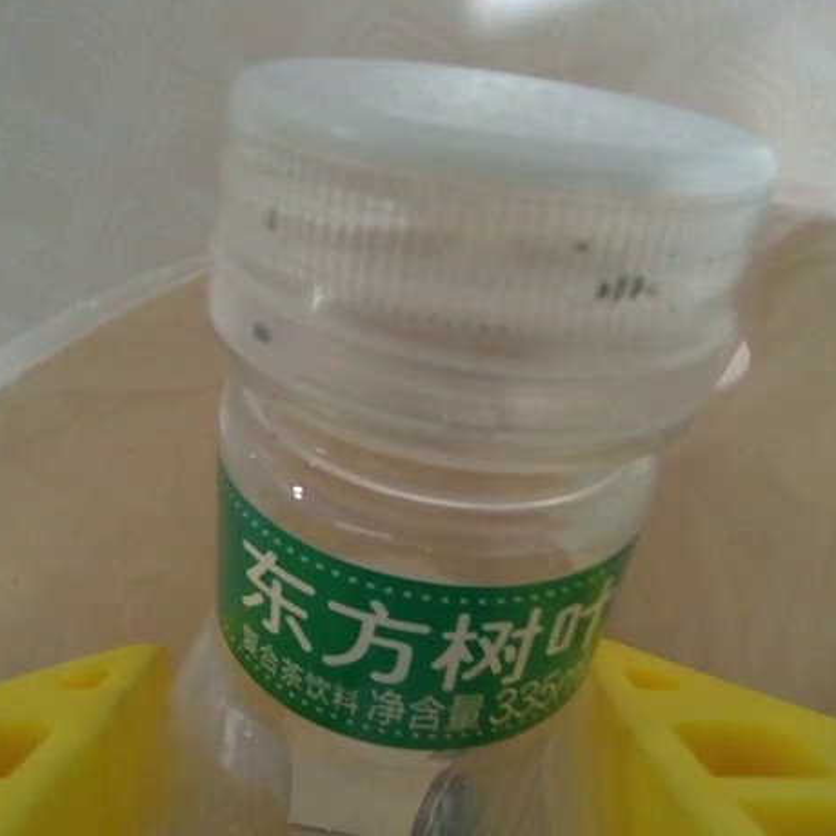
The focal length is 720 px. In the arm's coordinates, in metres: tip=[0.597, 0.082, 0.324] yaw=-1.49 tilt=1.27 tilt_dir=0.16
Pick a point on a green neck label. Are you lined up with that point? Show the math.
Green neck label: pixel (406, 640)
Going straight down, the gripper lands at: (364, 681)
Error right in the picture ≈ 0.011 m
Error up in the picture ≈ -0.011 m (measured parallel to the ground, though from here the point appears above the landing spot)
Picture right, in the arm's axes = (cos(yaw), sin(yaw)) = (cos(-1.49), sin(-1.49)) = (0.081, -0.997)
Picture up, in the arm's axes = (-sin(yaw), cos(yaw)) = (0.997, 0.081)
Move = error right × picture right + error up × picture up = 0.011 × (0.081, -0.997) + (-0.011) × (0.997, 0.081) = (-0.010, -0.012) m
Goal = tip + move = (0.597, 0.082) + (-0.010, -0.012) = (0.587, 0.070) m
Distance to move = √((-0.010)² + (-0.012)²) = 0.016 m
Lined up (within 0.02 m)? 0.016 < 0.02, so yes
